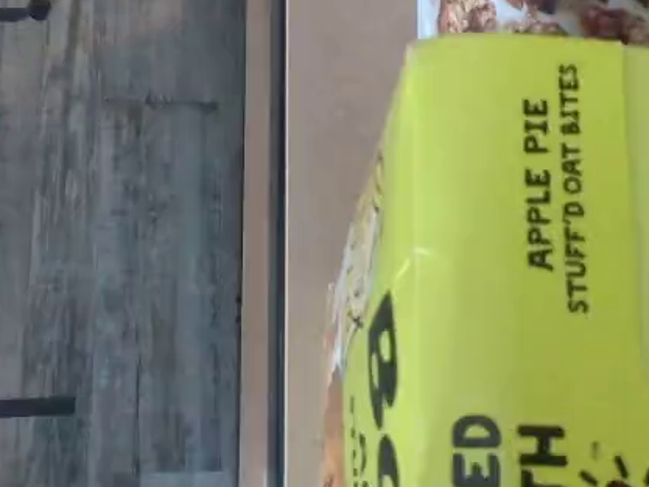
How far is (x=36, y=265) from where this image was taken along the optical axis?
1.03 metres

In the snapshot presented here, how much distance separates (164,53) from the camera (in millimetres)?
1128

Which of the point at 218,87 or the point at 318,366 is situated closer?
the point at 318,366

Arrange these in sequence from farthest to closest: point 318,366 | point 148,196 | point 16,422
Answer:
point 148,196 → point 16,422 → point 318,366

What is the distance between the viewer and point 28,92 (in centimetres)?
109.3

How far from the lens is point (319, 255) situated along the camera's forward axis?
0.30 meters

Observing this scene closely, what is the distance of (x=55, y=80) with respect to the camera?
3.614ft

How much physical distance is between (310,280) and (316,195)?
2.9cm

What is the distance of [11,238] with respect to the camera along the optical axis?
3.393ft

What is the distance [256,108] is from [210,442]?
36.6 centimetres

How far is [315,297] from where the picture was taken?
0.967 feet

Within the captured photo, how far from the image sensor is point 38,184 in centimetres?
105.8

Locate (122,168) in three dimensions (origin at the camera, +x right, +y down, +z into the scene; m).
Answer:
(-0.231, -0.085, 1.075)

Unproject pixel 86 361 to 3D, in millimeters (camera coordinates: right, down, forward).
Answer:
(-255, 126, 999)

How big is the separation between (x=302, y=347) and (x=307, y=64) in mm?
98

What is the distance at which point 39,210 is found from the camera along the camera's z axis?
1048mm

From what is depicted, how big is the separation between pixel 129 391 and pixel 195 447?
0.09m

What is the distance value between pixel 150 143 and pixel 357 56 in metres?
0.80

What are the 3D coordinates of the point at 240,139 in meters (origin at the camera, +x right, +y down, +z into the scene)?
(-0.098, -0.122, 1.104)

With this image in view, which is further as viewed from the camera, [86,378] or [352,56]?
[86,378]

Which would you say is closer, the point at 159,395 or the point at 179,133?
the point at 159,395

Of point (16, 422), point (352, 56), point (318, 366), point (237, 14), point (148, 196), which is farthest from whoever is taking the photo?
point (237, 14)

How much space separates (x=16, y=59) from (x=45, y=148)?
118 mm
